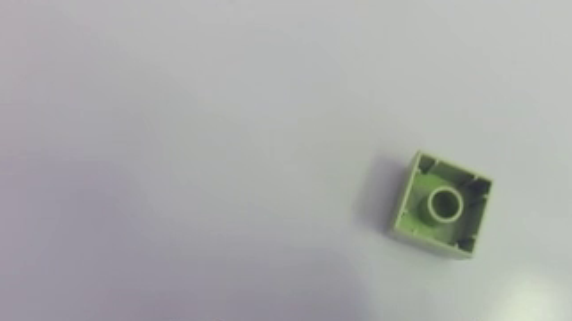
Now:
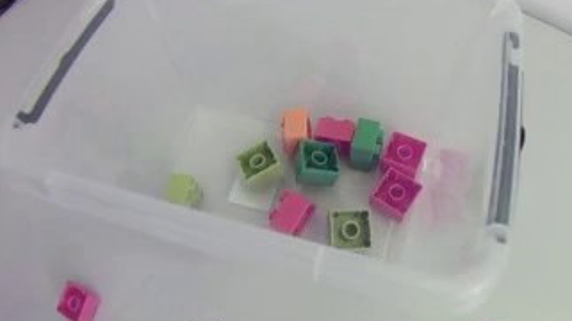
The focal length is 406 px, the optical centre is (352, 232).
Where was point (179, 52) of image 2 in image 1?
out of view
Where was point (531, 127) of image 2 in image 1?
out of view
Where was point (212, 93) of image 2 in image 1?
out of view
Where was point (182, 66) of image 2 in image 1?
out of view
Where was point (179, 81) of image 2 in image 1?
out of view
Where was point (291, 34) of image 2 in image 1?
out of view
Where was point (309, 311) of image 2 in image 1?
out of view
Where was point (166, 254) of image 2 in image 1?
out of view
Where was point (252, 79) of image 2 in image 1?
out of view
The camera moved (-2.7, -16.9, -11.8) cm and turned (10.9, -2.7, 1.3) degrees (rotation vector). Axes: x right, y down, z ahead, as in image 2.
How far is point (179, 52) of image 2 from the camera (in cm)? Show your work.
In image 1: out of view, so can't triangulate
Estimated depth ≈ 30.3 cm
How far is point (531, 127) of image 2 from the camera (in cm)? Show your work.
In image 1: out of view, so can't triangulate
Estimated depth ≈ 37.1 cm
